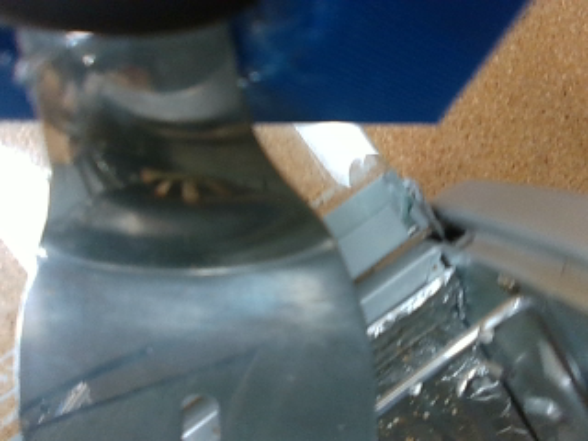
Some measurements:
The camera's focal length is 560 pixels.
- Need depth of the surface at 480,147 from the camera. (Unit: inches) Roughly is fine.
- Roughly 11 inches from the viewpoint.
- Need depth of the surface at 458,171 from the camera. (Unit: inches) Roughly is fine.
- Roughly 11 inches from the viewpoint.
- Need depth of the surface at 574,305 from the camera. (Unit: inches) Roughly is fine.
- Roughly 5 inches from the viewpoint.
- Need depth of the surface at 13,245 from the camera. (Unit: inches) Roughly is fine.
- Roughly 9 inches from the viewpoint.
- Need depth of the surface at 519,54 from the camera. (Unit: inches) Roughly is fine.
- Roughly 11 inches from the viewpoint.
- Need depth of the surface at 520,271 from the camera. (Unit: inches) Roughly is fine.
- Roughly 6 inches from the viewpoint.
